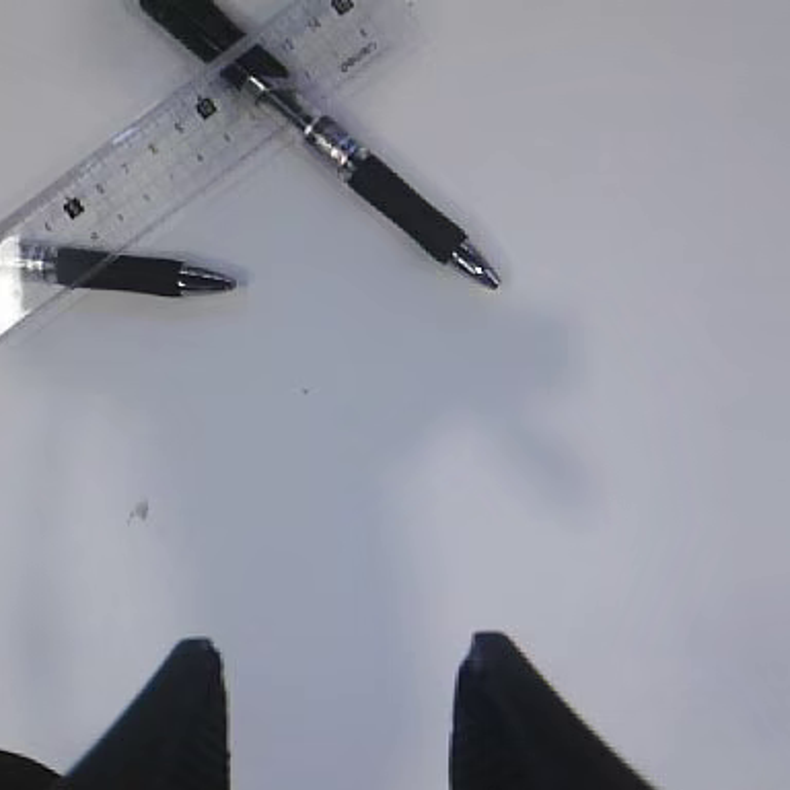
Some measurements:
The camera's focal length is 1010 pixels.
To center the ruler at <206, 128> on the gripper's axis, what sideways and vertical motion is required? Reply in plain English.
Move the gripper 3.3 centimeters left and 3.7 centimeters up.
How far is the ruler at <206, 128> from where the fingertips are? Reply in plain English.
22.1 centimeters away.
